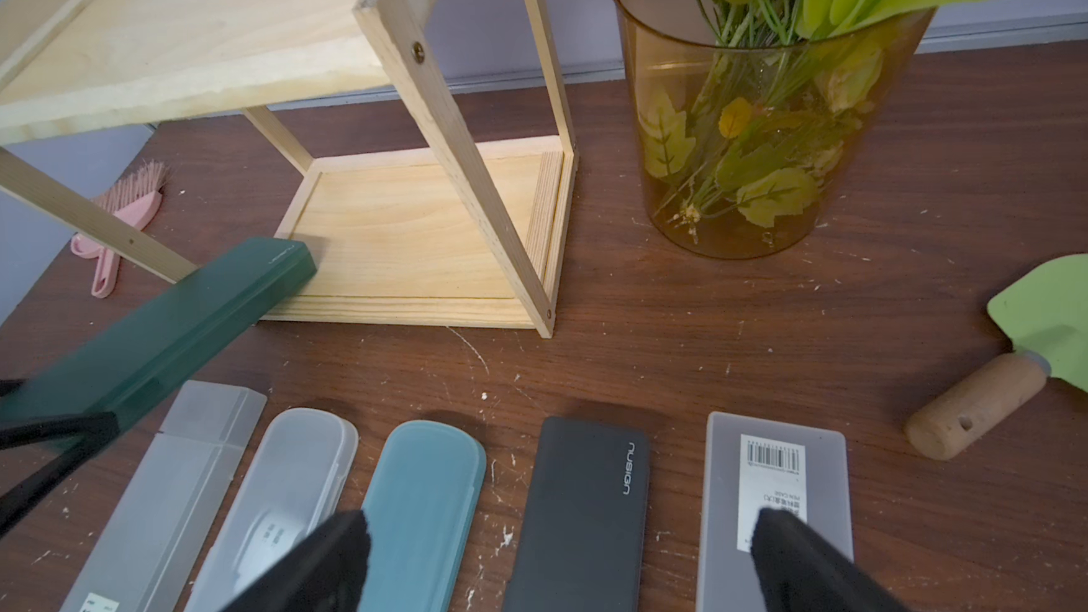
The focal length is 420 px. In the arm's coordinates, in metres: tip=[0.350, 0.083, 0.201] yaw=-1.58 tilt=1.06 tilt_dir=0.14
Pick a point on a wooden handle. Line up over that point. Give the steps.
Wooden handle: pixel (974, 406)
Spot straight below the gripper: (615, 567)
Gap right in the image ~ 0.192 m
Gap up in the image ~ 0.067 m
Image right, in the arm's axes = (cos(yaw), sin(yaw)) = (cos(-1.58), sin(-1.58)) = (-0.009, -1.000)
Image up, in the arm's axes = (-sin(yaw), cos(yaw)) = (1.000, -0.009)
Move = gap right * image right + gap up * image up = 0.192 * (-0.009, -1.000) + 0.067 * (1.000, -0.009) = (0.065, -0.193) m
Goal = tip + move = (0.350, 0.083) + (0.065, -0.193) = (0.415, -0.110) m
Length of the move = sqrt(0.065**2 + (-0.193)**2) = 0.204 m
Lined up to begin with (within 0.02 m)? 0.204 >= 0.02, so no
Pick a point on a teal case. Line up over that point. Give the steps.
Teal case: pixel (427, 478)
Spot straight below the gripper: (615, 567)
Gap right in the image ~ -0.124 m
Gap up in the image ~ 0.048 m
Image right, in the arm's axes = (cos(yaw), sin(yaw)) = (cos(-1.58), sin(-1.58)) = (-0.009, -1.000)
Image up, in the arm's axes = (-sin(yaw), cos(yaw)) = (1.000, -0.009)
Move = gap right * image right + gap up * image up = -0.124 * (-0.009, -1.000) + 0.048 * (1.000, -0.009) = (0.049, 0.124) m
Goal = tip + move = (0.350, 0.083) + (0.049, 0.124) = (0.399, 0.207) m
Length of the move = sqrt(0.049**2 + 0.124**2) = 0.133 m
Lined up to begin with (within 0.02 m)? 0.133 >= 0.02, so no
